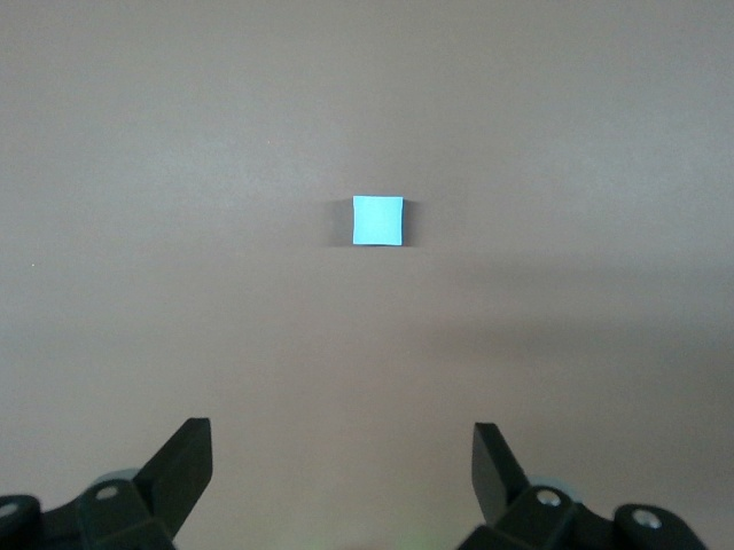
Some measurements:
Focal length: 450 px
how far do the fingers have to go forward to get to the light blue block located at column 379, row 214 394 millimeters
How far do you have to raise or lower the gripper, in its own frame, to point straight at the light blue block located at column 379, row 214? up: 108 millimeters
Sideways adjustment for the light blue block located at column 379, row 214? right: 20 millimeters
